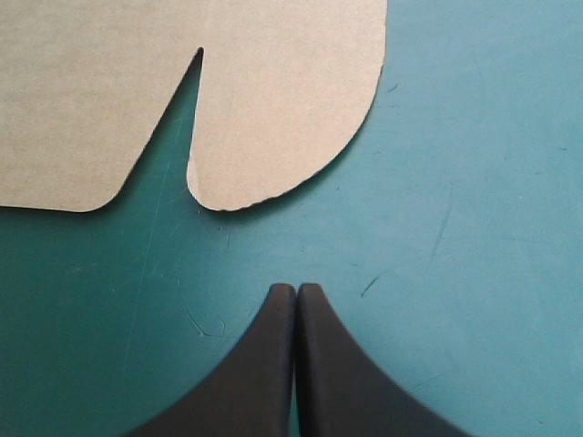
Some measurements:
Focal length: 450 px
Prompt: Distance of pixel [452, 408] from the lens?
A: 190 mm
B: 355 mm
Response: A

Prompt: I want to know how far pixel [452, 408] is from pixel [337, 63].
A: 109 mm
B: 174 mm
Response: B

Prompt: Compute the depth of pixel [547, 168] in camera coordinates.
A: 380 mm
B: 217 mm
Response: B

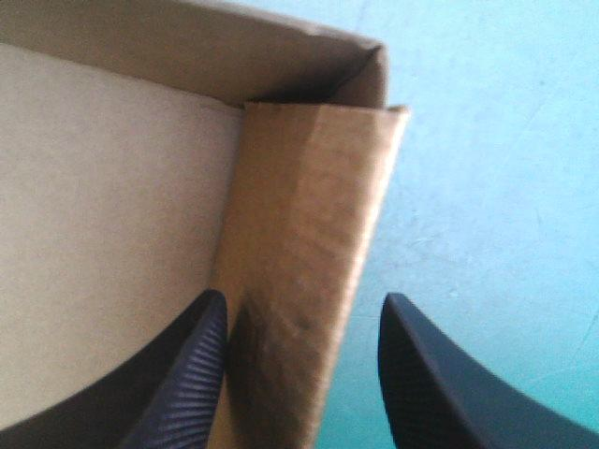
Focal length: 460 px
Prompt: Distance of pixel [481, 397] from the lens?
A: 74 mm
B: 123 mm
C: 202 mm
D: 334 mm
Response: A

Prompt: I want to know how far pixel [20, 387] is from pixel [211, 353].
A: 222 mm
B: 125 mm
Response: B

Prompt: Compute the depth of pixel [522, 132] in camera coordinates.
A: 189 mm
B: 121 mm
C: 296 mm
Response: A

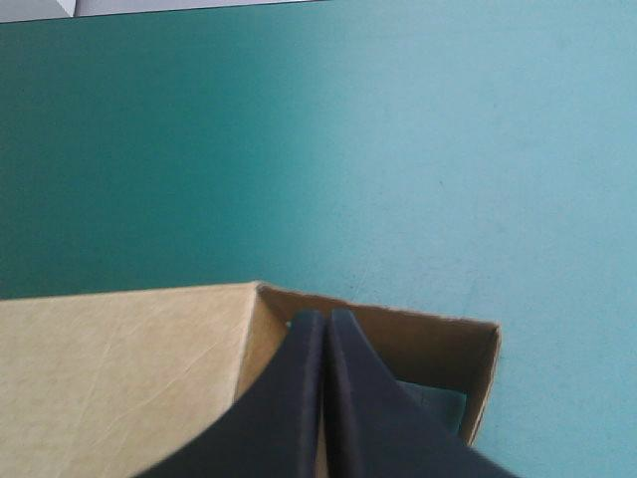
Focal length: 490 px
Prompt: Distance of pixel [535, 83] from the lens?
A: 734 mm
B: 440 mm
Response: B

Prompt: I want to know how far pixel [138, 256] is from pixel [535, 83].
A: 177 mm
B: 387 mm
Response: B

Prompt: Compute the depth of pixel [33, 266] in camera coordinates.
A: 883 mm
B: 460 mm
Response: B

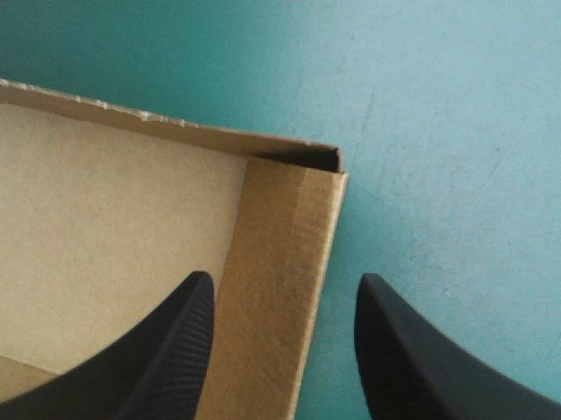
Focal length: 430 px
Prompt: Distance of pixel [201, 53] from the lens?
A: 79 mm
B: 42 mm
C: 151 mm
D: 287 mm
Response: D

Prompt: I want to know how far pixel [429, 228] is from pixel [365, 157].
A: 119 mm
B: 168 mm
C: 59 mm
D: 84 mm
Response: C

Prompt: Compute the depth of pixel [48, 358] in camera coordinates.
A: 302 mm
B: 541 mm
C: 967 mm
Response: A

